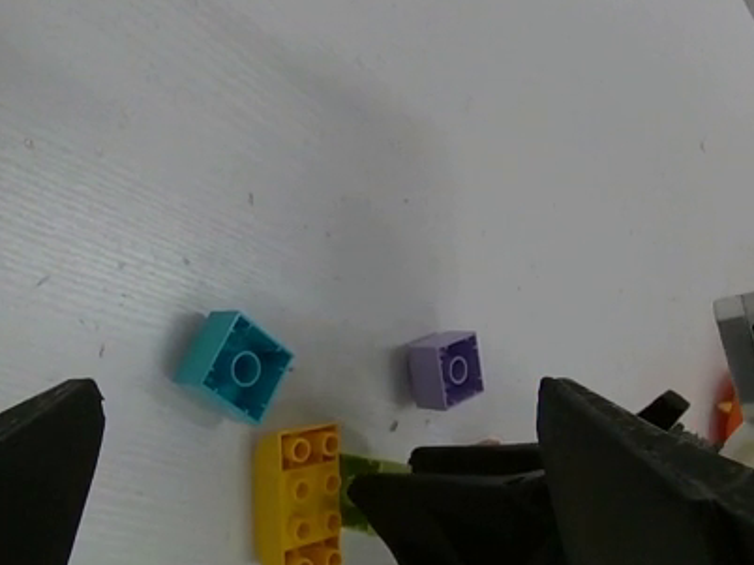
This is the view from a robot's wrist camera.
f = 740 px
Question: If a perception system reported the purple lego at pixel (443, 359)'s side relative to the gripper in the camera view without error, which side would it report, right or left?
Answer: Right.

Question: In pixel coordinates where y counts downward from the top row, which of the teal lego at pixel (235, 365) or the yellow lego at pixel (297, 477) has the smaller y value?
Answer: The teal lego.

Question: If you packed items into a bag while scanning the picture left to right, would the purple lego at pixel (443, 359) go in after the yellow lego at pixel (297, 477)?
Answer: Yes.

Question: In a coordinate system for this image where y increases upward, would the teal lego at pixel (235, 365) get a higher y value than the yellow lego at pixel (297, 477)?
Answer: Yes.

